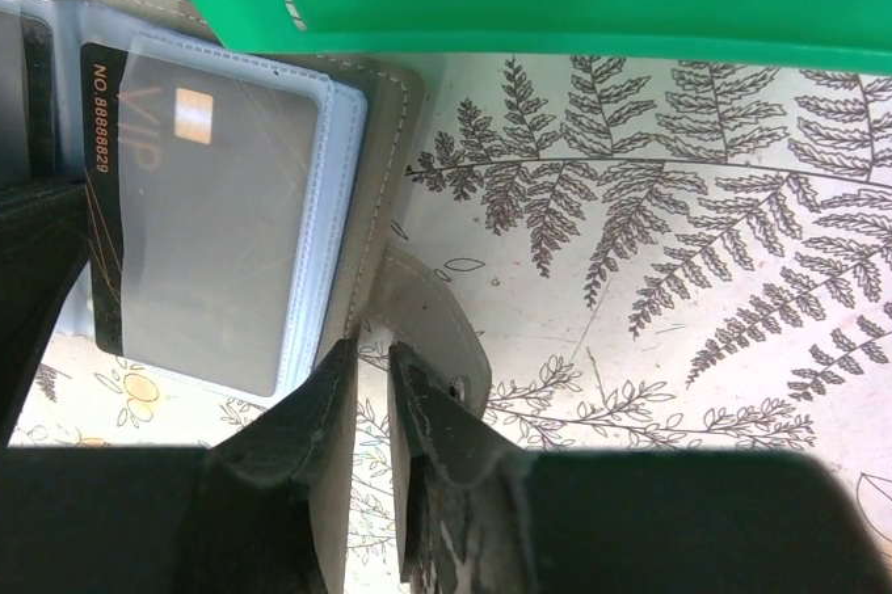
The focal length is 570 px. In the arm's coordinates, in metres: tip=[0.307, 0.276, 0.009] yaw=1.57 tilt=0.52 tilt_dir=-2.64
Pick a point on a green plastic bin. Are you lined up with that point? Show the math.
Green plastic bin: at (808, 16)
Going straight down, the gripper lands at: (374, 351)
Gap right in the picture ~ 0.068 m
Gap up in the picture ~ 0.079 m
Picture right, in the arm's axes = (cos(yaw), sin(yaw)) = (cos(1.57), sin(1.57)) = (0.001, 1.000)
Picture up, in the arm's axes = (-sin(yaw), cos(yaw)) = (-1.000, 0.001)
Move = gap right * picture right + gap up * picture up = 0.068 * (0.001, 1.000) + 0.079 * (-1.000, 0.001) = (-0.079, 0.068) m
Target = tip + move = (0.307, 0.276) + (-0.079, 0.068) = (0.228, 0.344) m
Distance to move = sqrt((-0.079)**2 + 0.068**2) = 0.104 m
Lined up (within 0.02 m)? 0.104 >= 0.02, so no
